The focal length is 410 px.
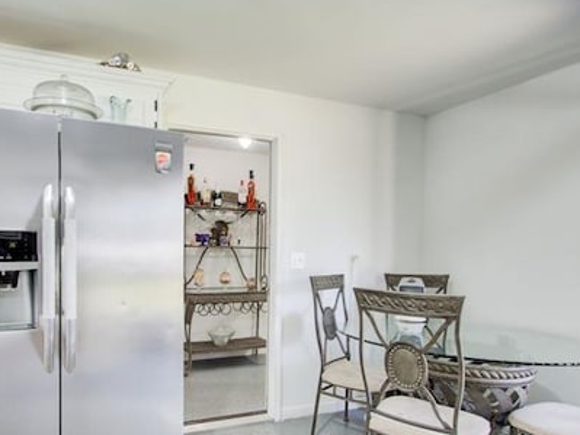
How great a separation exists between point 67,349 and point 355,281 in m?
2.42

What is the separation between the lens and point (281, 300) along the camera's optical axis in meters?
3.08

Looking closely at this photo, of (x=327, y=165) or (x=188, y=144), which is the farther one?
(x=188, y=144)

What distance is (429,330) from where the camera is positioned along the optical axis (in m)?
2.38

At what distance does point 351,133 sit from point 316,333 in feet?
5.44

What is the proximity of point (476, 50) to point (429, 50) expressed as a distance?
0.26 meters

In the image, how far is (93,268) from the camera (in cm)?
159

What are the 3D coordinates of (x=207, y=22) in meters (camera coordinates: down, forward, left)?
(-1.00, 2.12, 0.44)

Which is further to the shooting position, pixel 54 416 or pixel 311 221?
pixel 311 221

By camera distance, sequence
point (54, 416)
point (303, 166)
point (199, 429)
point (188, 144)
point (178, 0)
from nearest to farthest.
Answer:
point (54, 416) → point (178, 0) → point (199, 429) → point (303, 166) → point (188, 144)

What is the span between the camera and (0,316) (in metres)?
1.48

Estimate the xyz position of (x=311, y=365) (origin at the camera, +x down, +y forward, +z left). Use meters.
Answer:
(1.18, 3.20, -0.15)

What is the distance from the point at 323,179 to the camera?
3360 millimetres

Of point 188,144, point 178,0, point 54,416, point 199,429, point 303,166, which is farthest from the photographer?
point 188,144

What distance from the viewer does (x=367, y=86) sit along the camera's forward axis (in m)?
3.13

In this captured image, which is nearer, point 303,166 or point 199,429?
point 199,429

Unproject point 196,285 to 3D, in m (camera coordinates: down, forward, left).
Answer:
(0.76, 4.33, 1.04)

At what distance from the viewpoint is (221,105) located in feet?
9.56

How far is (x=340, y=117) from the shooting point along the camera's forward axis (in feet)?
11.4

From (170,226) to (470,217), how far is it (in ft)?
8.31

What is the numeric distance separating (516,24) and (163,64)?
1.96 m

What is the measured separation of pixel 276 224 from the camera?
3.10 metres

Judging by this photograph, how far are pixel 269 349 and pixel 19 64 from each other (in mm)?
2472
